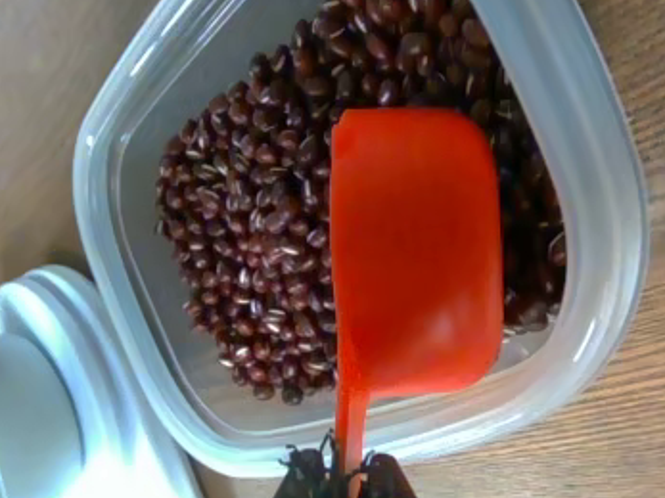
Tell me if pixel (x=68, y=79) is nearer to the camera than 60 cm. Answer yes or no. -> Yes.
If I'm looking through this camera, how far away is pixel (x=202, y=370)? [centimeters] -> About 20.5 cm.
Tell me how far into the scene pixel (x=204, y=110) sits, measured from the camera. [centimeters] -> About 18.5 cm.
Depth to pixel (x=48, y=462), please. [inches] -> About 12.7 in.
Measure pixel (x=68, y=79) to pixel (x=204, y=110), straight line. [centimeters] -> About 19.6 cm.
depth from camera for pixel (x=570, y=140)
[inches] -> About 3.6 in.
